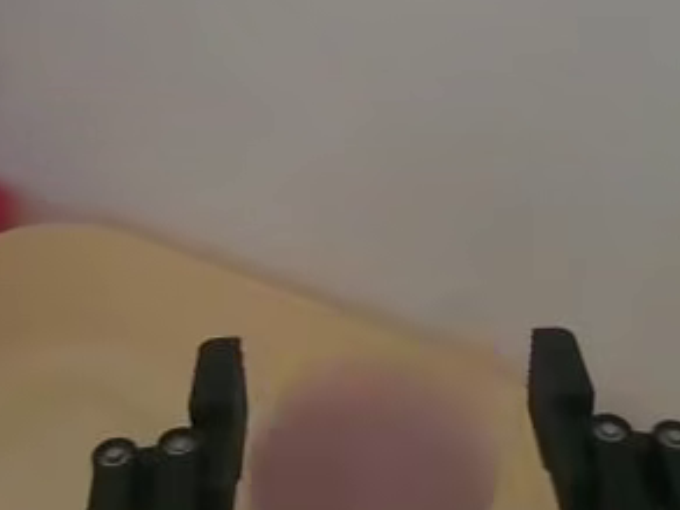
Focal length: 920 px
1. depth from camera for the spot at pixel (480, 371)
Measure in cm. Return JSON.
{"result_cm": 38.9}
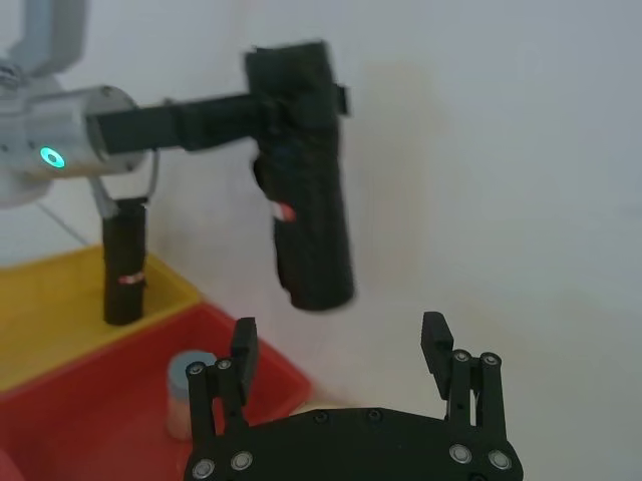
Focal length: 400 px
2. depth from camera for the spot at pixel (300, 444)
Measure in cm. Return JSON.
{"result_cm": 10.2}
